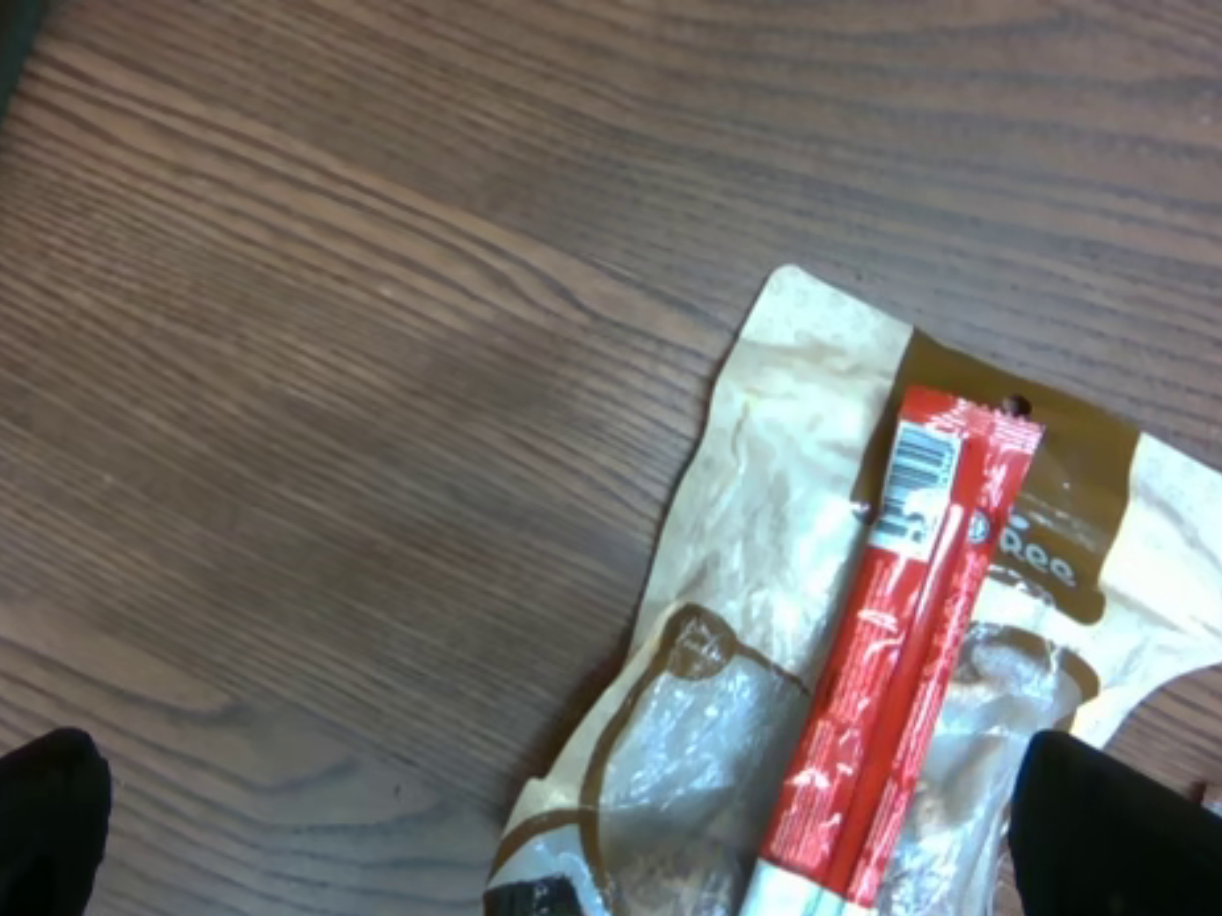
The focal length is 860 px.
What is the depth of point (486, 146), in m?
0.259
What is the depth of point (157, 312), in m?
0.265
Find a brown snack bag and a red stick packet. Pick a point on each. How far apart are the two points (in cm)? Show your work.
Brown snack bag: pixel (1112, 608), depth ≈ 22.4 cm
Red stick packet: pixel (964, 447), depth ≈ 21.4 cm
Gap in the image plane ≈ 6.1 cm
Depth gap = 22.4 − 21.4 = 1.0 cm
Total distance = √(gap in the image plane² + depth gap²) = √(6.1² + 1.0²) = 6.2 cm
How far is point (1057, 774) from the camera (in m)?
0.083
